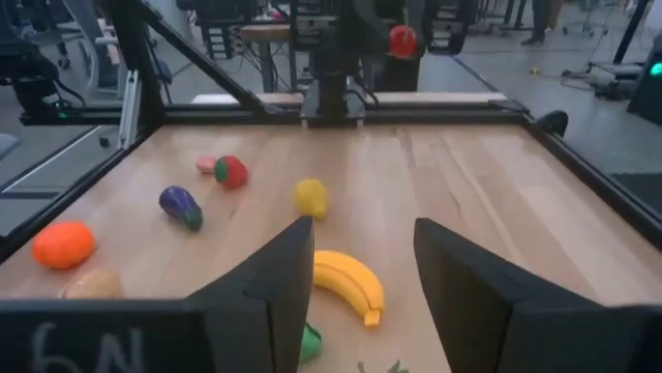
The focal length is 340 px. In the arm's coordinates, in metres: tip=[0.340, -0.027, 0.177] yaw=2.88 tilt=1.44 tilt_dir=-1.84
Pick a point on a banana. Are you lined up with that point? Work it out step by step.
Banana: pixel (350, 284)
Spot straight below the gripper: below the picture
Offset right in the picture ≈ 0.008 m
Offset up in the picture ≈ 0.134 m
Picture right, in the arm's axes = (cos(yaw), sin(yaw)) = (cos(2.88), sin(2.88)) = (-0.966, 0.259)
Picture up, in the arm's axes = (-sin(yaw), cos(yaw)) = (-0.259, -0.966)
Move = offset right × picture right + offset up × picture up = 0.008 × (-0.966, 0.259) + 0.134 × (-0.259, -0.966) = (-0.042, -0.127) m
Goal = tip + move = (0.340, -0.027) + (-0.042, -0.127) = (0.298, -0.154) m
Length of the move = √((-0.042)² + (-0.127)²) = 0.134 m
Lined up (within 0.02 m)? 0.134 ≥ 0.02, so no
